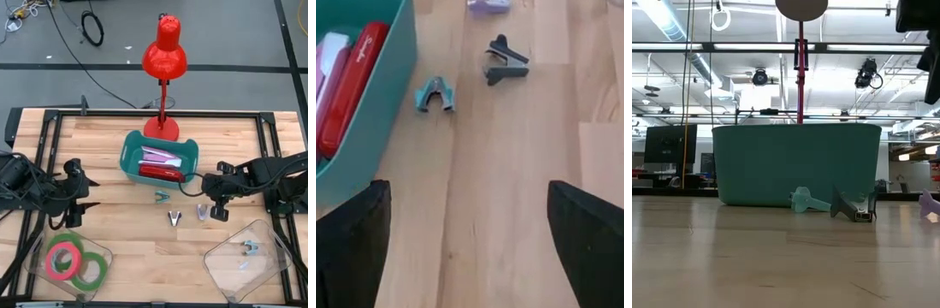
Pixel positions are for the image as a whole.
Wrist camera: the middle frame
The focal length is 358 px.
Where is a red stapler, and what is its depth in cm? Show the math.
Pixel: (352, 75)
Endpoints: (322, 154), (377, 23)
Apparent size = sqrt((377 - 322)**2 + (154 - 23)**2) = 142 px
Physical size ~ 16.1 cm
Depth = focal length * physical size / apparent size = 358 * 16.1 / 142 = 40.6 cm
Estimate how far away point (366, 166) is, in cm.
36.0
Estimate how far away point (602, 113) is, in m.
0.396
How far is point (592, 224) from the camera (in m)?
0.080
